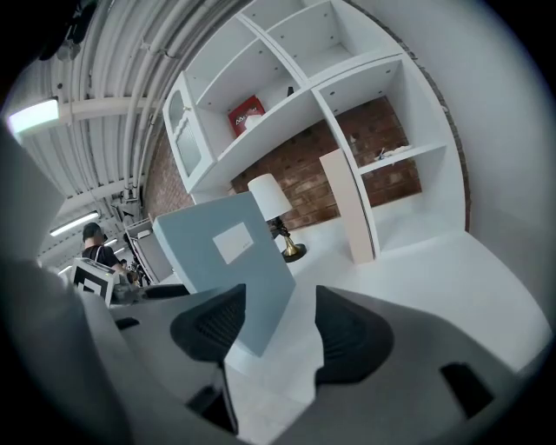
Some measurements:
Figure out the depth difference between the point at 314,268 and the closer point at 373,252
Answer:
11.2cm
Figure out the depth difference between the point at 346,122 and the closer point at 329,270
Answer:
7.5cm
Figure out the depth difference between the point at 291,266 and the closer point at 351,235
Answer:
18.7cm
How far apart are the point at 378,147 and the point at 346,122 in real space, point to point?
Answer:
18.0cm
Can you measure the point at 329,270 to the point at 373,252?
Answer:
14.6cm
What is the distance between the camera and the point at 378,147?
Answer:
44.8cm
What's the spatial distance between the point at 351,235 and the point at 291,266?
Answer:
27.9cm
